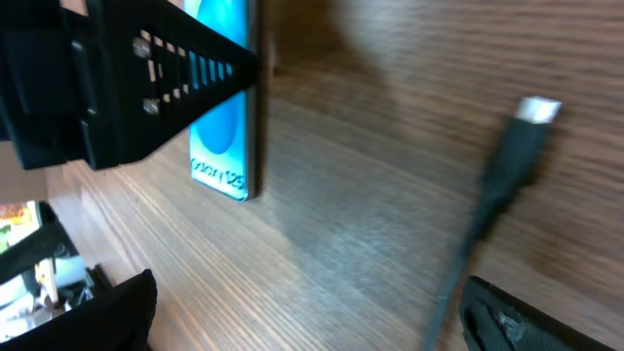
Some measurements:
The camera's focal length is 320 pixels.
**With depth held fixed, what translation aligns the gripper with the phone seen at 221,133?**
Adjust 54 mm left and 14 mm up.

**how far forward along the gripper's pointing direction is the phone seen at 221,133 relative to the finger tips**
Something like 115 mm.

